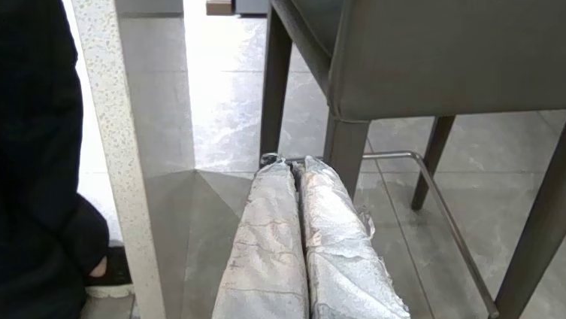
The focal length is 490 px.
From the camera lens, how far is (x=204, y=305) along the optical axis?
968 mm

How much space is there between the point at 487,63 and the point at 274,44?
0.45m

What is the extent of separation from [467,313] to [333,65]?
71.1 cm

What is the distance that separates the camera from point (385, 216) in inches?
48.43

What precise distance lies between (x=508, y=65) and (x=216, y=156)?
3.141ft

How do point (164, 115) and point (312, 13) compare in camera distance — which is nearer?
point (312, 13)

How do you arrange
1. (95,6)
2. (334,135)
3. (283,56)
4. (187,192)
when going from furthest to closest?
(187,192) > (283,56) > (334,135) > (95,6)

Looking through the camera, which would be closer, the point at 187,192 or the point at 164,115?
the point at 164,115

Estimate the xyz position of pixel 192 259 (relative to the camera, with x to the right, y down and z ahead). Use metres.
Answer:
(-0.206, 0.224, 1.071)

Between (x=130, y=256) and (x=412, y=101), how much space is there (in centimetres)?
42.0

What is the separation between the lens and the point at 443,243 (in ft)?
3.82

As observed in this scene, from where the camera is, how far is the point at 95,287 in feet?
3.08

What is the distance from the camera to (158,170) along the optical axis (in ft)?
2.32

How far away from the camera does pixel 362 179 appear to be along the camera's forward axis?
134.1 cm

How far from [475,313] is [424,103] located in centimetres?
63.8

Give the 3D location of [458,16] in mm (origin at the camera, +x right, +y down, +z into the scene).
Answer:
(167, -136, 493)

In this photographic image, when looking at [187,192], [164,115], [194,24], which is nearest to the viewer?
[164,115]

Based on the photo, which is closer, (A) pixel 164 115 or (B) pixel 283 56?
(A) pixel 164 115

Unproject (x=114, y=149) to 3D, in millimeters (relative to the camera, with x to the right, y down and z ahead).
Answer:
(-195, -12, 552)

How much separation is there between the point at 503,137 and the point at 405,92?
3.786 ft

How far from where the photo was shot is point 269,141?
41.06 inches

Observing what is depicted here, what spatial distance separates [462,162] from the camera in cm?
143.7

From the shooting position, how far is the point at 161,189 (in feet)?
2.41
